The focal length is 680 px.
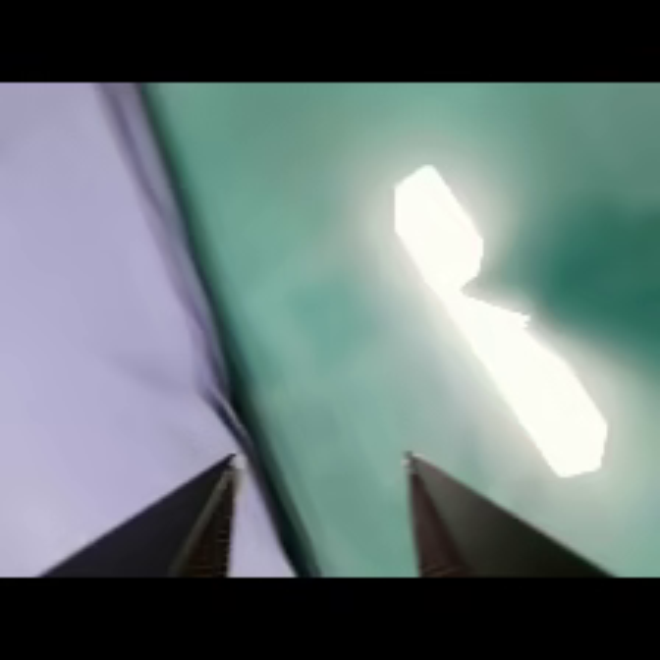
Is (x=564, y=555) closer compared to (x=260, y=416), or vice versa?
(x=564, y=555)

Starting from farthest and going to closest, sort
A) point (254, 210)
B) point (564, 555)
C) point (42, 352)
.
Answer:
point (42, 352)
point (254, 210)
point (564, 555)

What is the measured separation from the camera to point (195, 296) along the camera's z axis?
26.7 centimetres

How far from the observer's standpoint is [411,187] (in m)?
0.20

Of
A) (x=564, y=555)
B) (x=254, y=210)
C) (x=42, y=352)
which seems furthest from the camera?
(x=42, y=352)

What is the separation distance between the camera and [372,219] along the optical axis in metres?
0.21

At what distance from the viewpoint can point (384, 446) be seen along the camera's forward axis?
0.817 ft

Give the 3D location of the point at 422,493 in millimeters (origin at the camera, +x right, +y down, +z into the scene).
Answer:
(30, 28, 151)

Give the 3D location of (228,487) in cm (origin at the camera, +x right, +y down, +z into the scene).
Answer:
(-1.2, 2.6, 14.3)

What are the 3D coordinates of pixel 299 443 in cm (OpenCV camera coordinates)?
(0.5, 3.1, 27.1)

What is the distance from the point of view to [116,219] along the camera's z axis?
0.894 feet

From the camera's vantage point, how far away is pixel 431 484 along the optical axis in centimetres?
14.5

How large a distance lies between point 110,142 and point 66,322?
92mm

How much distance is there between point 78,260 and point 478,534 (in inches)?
8.94

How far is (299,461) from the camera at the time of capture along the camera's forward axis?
0.903 ft

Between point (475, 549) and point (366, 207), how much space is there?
0.421 feet

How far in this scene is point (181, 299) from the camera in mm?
272

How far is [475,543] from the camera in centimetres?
11.7

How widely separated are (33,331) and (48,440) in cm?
6.4

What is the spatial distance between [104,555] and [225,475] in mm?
43

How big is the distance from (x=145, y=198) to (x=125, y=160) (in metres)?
0.02

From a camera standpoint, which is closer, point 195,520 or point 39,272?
point 195,520
